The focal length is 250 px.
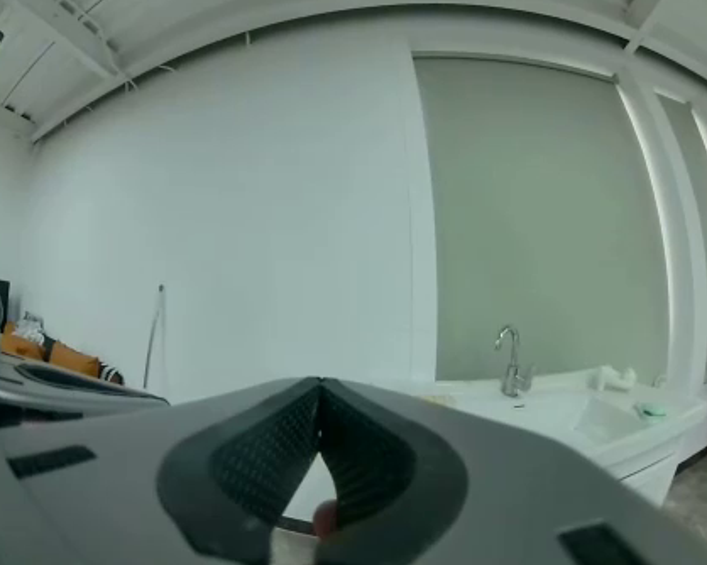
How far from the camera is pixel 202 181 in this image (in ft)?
3.62

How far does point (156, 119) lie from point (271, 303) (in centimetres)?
150.3

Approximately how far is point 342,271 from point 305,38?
1.41 meters

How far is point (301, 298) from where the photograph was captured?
1012 millimetres

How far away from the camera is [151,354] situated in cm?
108.1

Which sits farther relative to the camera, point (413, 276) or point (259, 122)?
point (259, 122)

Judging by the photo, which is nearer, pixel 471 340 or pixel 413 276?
pixel 413 276

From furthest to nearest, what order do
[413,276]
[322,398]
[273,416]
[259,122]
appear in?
[259,122]
[413,276]
[322,398]
[273,416]

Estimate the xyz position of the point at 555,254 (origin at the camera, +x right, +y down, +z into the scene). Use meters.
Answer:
(0.976, -0.113, 1.072)

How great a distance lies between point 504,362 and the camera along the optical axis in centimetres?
108.7

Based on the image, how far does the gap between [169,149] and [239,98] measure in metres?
0.51

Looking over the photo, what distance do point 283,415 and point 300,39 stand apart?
180.8 cm

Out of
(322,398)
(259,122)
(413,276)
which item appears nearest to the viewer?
(322,398)

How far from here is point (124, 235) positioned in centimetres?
115.2

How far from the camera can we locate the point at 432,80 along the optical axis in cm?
115.6

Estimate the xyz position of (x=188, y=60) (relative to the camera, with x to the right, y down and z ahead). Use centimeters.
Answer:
(-115.8, -158.5, 120.0)

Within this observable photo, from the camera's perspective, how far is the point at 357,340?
0.98 meters

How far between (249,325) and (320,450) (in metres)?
1.03

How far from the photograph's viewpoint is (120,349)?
1.11 metres

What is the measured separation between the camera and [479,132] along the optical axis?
1.12 metres

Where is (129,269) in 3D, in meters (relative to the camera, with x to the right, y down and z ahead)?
(-1.258, -0.044, 1.130)

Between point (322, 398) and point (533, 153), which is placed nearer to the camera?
point (322, 398)

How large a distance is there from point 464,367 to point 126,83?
9.924ft
